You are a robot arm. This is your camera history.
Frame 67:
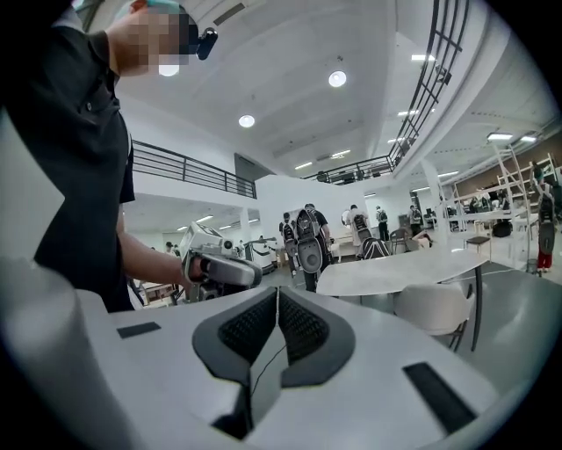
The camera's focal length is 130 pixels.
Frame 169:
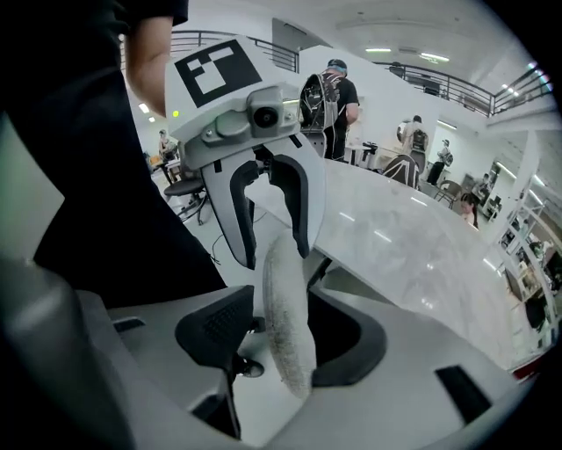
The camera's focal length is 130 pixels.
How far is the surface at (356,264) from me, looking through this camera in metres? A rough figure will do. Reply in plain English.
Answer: The scene depth at the surface at (356,264) is 0.2 metres.
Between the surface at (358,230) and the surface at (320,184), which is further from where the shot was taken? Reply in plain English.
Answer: Comparing the surface at (320,184) with the surface at (358,230), the object at greater depth is the surface at (358,230).
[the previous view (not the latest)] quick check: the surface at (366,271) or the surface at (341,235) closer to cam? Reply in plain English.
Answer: Of the surface at (341,235) and the surface at (366,271), the one nearer the lens is the surface at (366,271).
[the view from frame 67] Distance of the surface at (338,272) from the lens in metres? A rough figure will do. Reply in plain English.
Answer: The camera's distance to the surface at (338,272) comes out to 1.0 metres.
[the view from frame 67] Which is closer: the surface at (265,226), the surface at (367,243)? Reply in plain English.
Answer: Out of the surface at (265,226) and the surface at (367,243), closest to the camera is the surface at (367,243).
